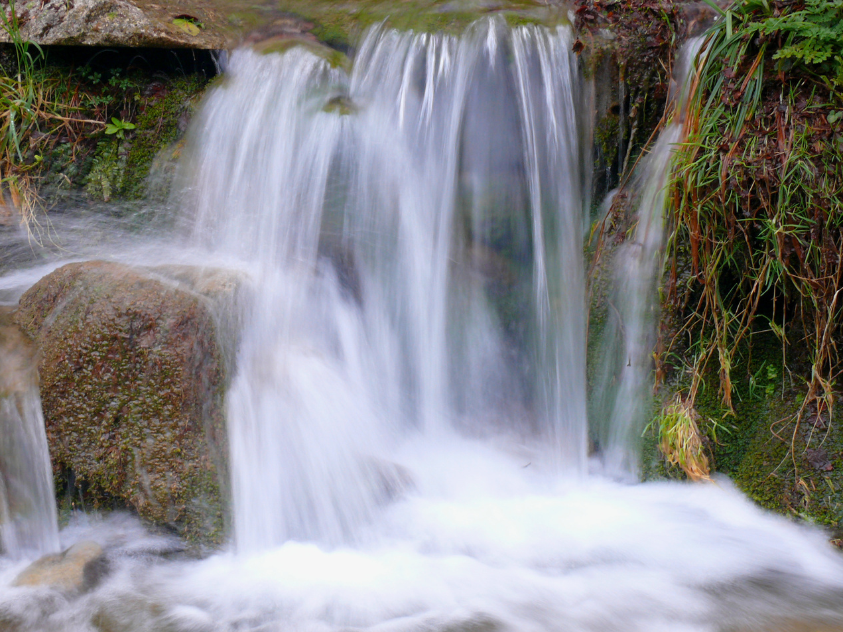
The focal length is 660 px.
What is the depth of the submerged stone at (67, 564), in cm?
280.3
